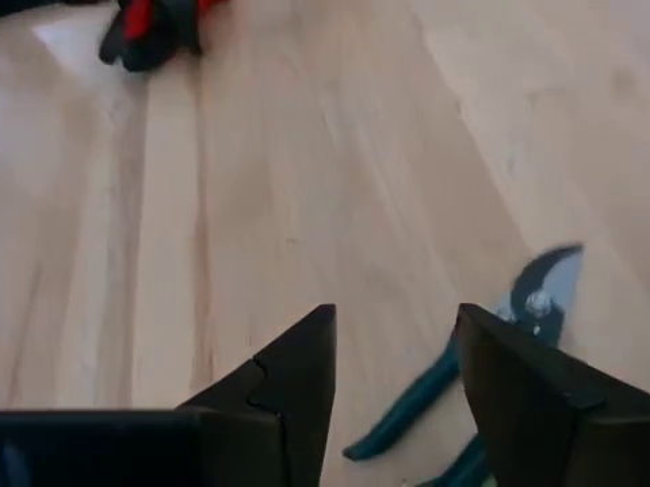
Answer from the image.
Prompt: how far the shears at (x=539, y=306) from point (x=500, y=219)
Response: 2.4 inches.

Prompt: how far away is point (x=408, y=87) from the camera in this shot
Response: 13.0 inches.

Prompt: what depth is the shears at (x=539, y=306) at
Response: 8.5 inches.

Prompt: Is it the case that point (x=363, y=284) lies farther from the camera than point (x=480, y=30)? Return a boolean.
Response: False

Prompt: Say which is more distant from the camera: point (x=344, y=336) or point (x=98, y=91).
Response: Point (x=98, y=91).

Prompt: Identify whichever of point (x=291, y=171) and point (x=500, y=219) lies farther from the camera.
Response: Point (x=291, y=171).

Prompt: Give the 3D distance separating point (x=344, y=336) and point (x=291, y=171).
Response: 5.0 inches.

